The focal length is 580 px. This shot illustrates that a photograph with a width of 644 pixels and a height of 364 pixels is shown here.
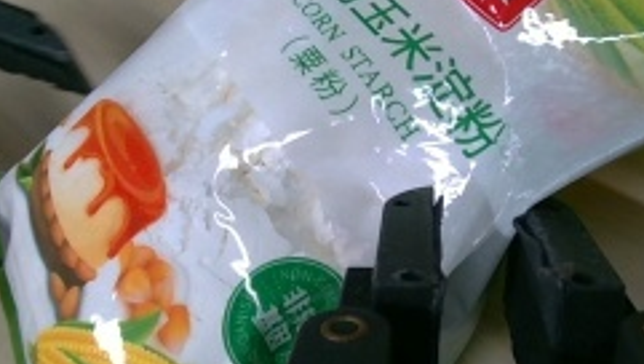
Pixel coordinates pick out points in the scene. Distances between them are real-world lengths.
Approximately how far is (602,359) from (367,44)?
6.9cm

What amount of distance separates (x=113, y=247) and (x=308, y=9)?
0.062 m

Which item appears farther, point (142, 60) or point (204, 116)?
point (142, 60)

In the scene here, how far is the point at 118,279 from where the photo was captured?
122 millimetres

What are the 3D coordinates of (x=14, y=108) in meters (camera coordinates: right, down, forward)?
(-0.126, -0.030, 0.264)

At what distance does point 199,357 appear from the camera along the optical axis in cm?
11.0

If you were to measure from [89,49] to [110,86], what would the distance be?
127mm

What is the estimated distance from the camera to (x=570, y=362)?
0.222 feet

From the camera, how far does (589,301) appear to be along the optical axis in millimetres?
66

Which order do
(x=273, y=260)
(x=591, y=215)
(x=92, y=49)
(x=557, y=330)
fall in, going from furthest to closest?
(x=92, y=49), (x=591, y=215), (x=273, y=260), (x=557, y=330)

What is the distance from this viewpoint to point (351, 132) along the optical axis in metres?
0.100

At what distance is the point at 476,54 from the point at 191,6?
0.069m

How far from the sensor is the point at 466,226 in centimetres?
9.0

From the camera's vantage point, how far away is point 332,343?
6.4 centimetres

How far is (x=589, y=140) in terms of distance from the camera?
0.282 feet

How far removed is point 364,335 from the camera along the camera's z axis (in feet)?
0.214

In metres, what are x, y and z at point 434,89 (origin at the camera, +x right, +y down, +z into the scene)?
(0.020, -0.016, 0.100)

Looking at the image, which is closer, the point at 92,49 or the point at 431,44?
the point at 431,44

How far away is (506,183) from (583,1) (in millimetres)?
32

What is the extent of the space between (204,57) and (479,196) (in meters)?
0.063

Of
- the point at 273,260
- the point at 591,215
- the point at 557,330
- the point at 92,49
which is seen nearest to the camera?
the point at 557,330

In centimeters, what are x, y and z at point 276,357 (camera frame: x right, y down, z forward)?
(-0.7, 2.7, 9.1)

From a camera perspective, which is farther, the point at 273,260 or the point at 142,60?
the point at 142,60
